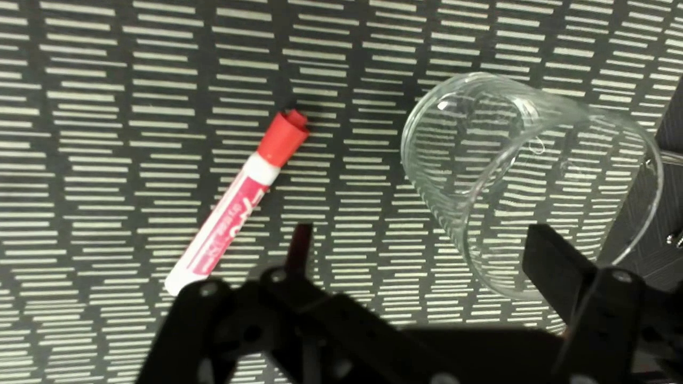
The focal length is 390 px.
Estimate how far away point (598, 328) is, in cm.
8.7
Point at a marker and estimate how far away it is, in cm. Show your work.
Location: (235, 205)
Endpoints: (223, 195), (251, 213)
Size in the image = sqrt((251 - 223)^2 + (213 - 195)^2) = 33 px
Actual size ≈ 1.7 cm
Distance from the camera = focal length * actual size / size in the image = 390 * 1.7 / 33 = 20.1 cm
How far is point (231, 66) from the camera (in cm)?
18.6
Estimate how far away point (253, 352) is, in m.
0.116
